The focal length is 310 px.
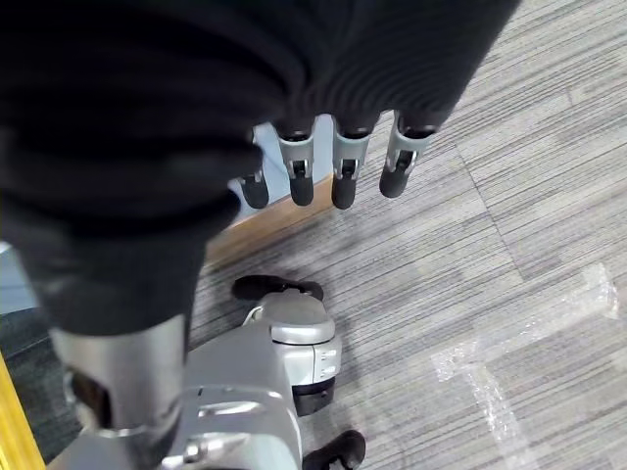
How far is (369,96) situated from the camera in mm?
85

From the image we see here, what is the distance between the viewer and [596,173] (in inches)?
24.09

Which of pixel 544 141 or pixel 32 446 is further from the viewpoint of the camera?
pixel 544 141

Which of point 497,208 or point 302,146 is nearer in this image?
point 302,146

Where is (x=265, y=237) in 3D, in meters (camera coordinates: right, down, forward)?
(-0.071, -0.028, 0.654)

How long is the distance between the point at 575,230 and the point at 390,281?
1.230ft

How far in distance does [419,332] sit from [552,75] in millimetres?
572

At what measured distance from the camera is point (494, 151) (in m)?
0.624

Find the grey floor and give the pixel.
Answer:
(402,255)

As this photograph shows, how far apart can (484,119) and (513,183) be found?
14.0 centimetres

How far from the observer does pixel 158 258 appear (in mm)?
60

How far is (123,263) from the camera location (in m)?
0.056

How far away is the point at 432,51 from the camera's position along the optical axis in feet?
0.237

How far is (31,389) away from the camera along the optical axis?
2.111 ft

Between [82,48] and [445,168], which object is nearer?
[82,48]

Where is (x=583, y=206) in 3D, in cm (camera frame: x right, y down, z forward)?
(56.3, -8.8, 61.6)

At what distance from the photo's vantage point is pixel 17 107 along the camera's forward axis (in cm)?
4.4

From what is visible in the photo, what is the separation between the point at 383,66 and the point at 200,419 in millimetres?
155
